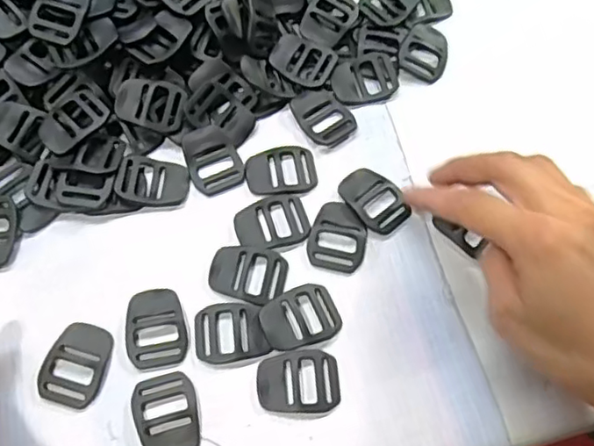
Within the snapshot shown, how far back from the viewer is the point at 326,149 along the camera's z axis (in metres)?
0.350

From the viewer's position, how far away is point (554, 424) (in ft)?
0.939

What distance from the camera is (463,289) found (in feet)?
1.033

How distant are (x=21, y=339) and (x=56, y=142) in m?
0.106

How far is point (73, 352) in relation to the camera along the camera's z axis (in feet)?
0.954

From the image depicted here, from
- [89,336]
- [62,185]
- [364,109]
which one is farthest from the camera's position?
[364,109]

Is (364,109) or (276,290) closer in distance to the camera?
(276,290)

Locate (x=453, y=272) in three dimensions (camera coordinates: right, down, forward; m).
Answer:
(0.081, 0.026, 0.320)

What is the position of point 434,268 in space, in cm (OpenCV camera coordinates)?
(7.2, 2.4, 32.1)

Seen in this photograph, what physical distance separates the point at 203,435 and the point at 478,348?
13.9cm

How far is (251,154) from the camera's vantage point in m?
0.345

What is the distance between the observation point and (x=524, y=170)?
11.12 inches

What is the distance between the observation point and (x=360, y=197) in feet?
1.091

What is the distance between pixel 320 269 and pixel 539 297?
0.108 m

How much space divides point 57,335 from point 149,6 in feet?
0.628

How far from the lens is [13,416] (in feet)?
0.913

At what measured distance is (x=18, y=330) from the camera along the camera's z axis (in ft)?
0.970

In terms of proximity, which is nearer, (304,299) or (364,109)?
(304,299)

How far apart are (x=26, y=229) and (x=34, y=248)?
0.46 inches

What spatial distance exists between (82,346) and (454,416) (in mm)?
180

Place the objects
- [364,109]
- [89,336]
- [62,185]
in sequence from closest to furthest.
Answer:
1. [89,336]
2. [62,185]
3. [364,109]

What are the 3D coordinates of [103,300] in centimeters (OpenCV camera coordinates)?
(-9.7, 3.9, 30.3)
